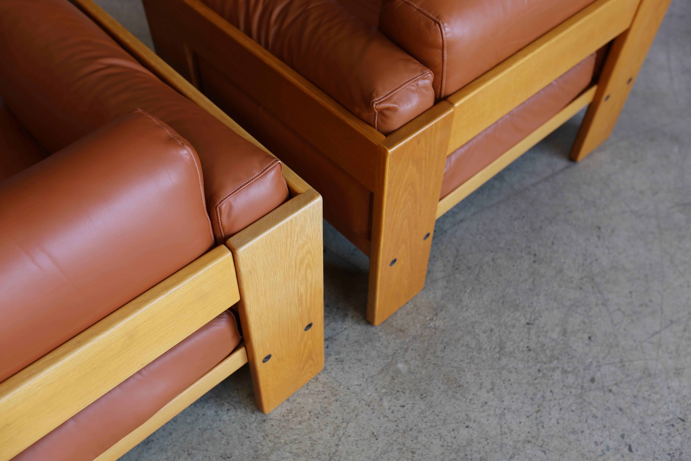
Looking through the camera, the square wooden leg at (406, 209) is about 167 centimeters away.
Looking through the camera, the seat cushion at (515, 126) is about 189 centimeters away.
Looking through the camera, the surface at (68, 61) is about 156 centimeters away.
